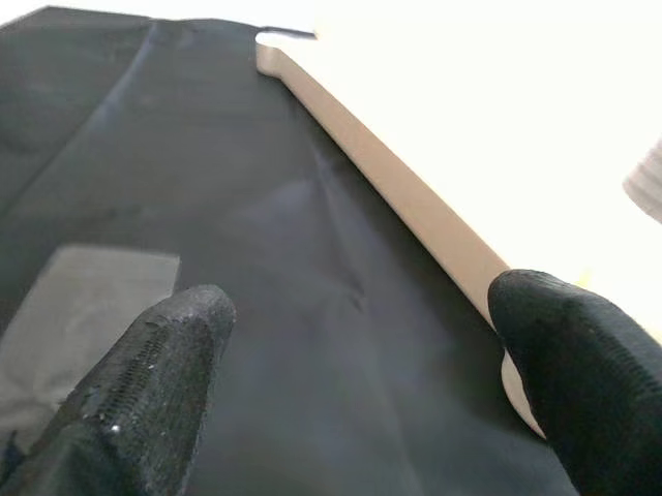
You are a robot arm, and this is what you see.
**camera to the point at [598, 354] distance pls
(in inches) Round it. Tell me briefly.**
The camera sees the point at [598, 354] at a depth of 3 inches.

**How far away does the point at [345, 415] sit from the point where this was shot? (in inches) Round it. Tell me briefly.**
Relative to the camera, the point at [345, 415] sits at a depth of 6 inches.

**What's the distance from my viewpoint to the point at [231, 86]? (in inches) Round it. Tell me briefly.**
Relative to the camera, the point at [231, 86] sits at a depth of 16 inches.

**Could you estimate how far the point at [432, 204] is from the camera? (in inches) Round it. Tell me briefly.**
In this image, the depth of the point at [432, 204] is roughly 8 inches.

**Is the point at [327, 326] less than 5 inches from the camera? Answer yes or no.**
no

